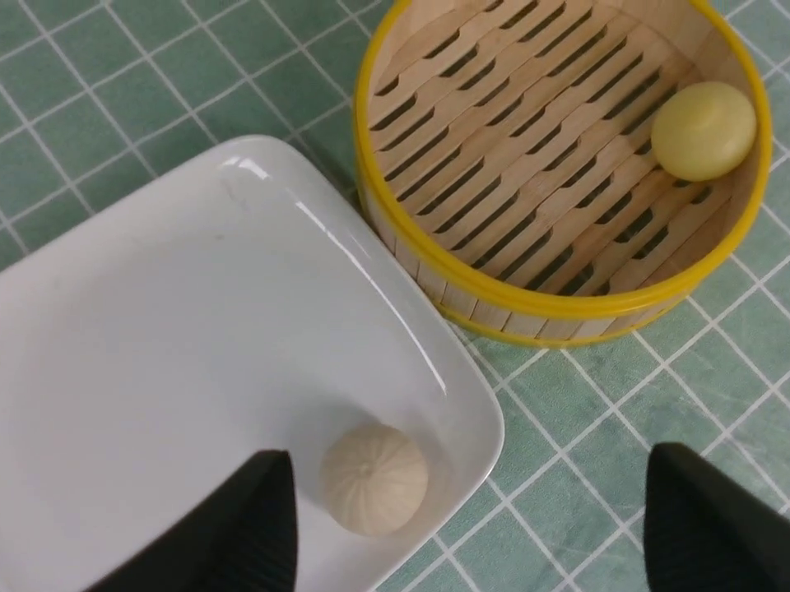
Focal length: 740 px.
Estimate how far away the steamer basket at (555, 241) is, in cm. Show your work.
Physical size ≈ 21.1 cm
Edge pixels: (360, 173), (767, 173)
Size in pixels = 767 - 360 = 407 px
Distance = focal length × physical size / size in pixels = 740 × 21.1 / 407 = 38.4 cm
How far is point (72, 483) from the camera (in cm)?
37.8
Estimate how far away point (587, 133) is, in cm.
44.0
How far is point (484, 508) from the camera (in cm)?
39.1
